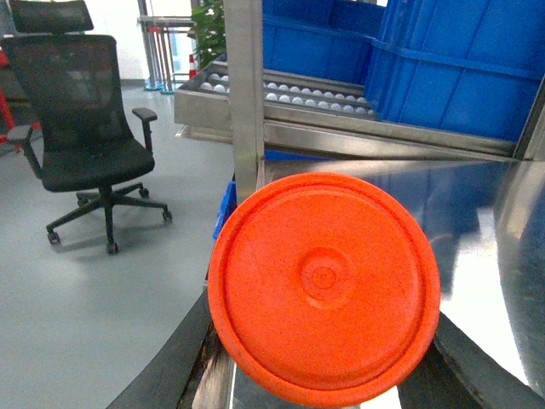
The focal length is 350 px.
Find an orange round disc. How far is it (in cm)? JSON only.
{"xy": [324, 291], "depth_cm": 6.9}
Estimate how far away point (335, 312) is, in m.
0.07
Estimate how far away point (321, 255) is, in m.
0.07
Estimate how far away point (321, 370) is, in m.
0.07
